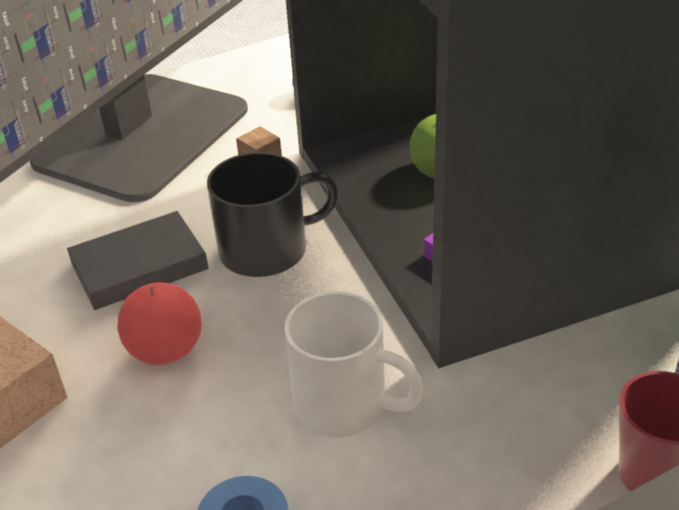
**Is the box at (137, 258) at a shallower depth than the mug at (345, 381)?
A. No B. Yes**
A.

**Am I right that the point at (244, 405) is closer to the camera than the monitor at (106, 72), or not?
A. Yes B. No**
A.

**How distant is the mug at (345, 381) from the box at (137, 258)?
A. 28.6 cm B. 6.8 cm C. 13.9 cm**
A.

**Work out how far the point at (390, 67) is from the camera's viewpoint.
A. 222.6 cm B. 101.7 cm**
B.

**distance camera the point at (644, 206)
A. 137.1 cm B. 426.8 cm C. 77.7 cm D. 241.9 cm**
C.

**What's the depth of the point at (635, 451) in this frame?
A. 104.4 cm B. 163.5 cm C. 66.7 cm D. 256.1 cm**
C.

